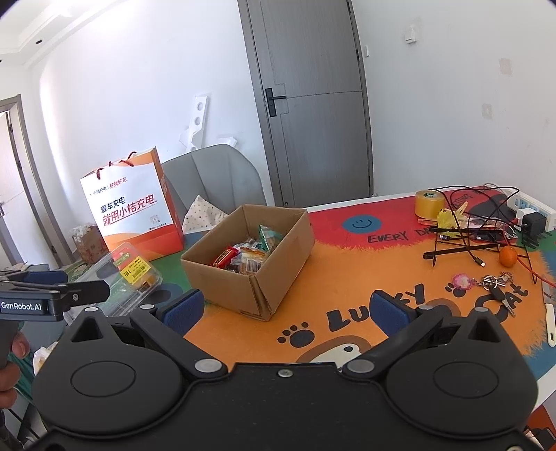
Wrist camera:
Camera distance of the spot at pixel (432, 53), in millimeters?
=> Estimated at 814 mm.
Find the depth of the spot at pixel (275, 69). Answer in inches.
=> The depth is 66.5 in.
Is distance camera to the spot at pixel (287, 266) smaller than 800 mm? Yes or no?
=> yes
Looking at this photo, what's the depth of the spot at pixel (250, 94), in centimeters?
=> 176.9 cm from the camera.
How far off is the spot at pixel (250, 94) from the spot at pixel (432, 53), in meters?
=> About 1.348 m.
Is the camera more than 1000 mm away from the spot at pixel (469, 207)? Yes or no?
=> no
